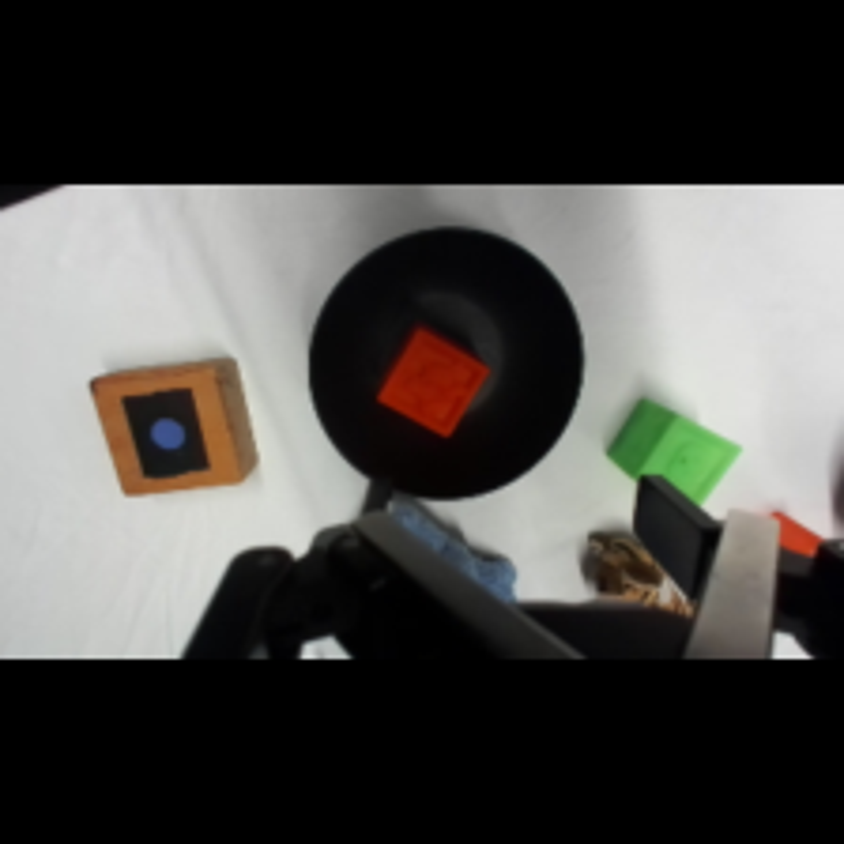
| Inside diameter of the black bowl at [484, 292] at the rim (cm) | 16.3 |
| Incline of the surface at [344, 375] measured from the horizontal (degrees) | 62 |
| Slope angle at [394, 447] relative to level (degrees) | 62 |
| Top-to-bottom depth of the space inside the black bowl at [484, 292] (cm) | 5.9 |
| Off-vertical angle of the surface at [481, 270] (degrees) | 27 |
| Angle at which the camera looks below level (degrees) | 75 |
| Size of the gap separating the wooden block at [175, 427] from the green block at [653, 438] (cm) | 27.5 |
